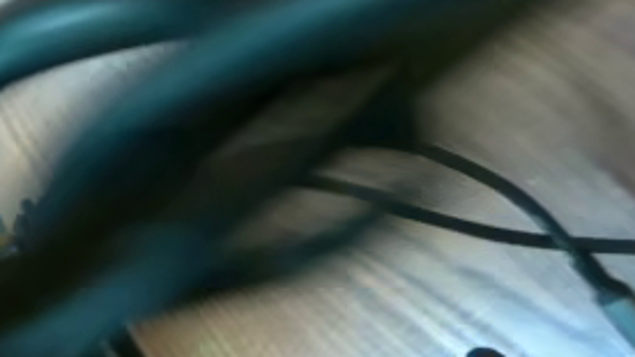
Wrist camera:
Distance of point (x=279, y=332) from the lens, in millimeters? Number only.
372
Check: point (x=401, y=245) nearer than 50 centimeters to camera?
yes
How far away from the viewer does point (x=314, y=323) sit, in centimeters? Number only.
35.7
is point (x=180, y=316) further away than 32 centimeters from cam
yes
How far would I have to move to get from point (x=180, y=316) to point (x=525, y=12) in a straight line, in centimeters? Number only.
24.9
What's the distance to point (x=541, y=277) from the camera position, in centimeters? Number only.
28.6
